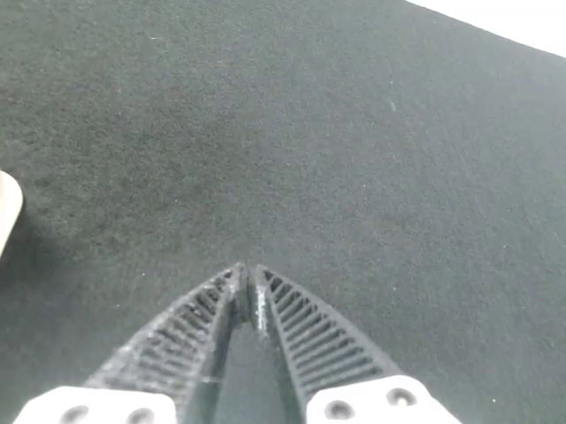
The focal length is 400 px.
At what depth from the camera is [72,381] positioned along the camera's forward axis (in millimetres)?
147

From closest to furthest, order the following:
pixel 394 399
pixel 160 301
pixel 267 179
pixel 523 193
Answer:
1. pixel 394 399
2. pixel 160 301
3. pixel 267 179
4. pixel 523 193

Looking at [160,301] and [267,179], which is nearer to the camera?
[160,301]

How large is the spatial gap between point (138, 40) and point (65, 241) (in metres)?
0.144

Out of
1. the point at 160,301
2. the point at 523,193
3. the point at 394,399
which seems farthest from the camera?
the point at 523,193

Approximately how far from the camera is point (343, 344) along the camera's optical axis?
99mm

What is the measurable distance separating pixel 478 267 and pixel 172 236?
19.1 centimetres

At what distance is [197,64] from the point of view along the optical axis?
0.835 ft

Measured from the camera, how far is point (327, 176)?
0.813 ft

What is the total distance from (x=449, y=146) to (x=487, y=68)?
12.9cm

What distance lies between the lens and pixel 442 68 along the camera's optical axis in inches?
13.90

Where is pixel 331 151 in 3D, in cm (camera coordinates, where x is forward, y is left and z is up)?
(25.9, -2.5, 4.0)

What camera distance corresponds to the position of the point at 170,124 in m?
0.223

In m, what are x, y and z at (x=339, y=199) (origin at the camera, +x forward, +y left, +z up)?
(0.242, -0.028, 0.008)

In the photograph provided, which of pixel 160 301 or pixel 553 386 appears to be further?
pixel 553 386

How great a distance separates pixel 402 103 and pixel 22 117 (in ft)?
0.815

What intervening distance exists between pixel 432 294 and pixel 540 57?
0.336 m

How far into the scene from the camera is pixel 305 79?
28.4 cm

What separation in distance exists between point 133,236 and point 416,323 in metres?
0.153

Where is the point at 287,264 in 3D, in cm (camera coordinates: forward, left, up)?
(20.5, 0.3, -2.7)

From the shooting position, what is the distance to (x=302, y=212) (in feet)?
0.743

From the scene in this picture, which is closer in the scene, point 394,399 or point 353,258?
point 394,399

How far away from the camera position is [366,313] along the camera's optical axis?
210mm
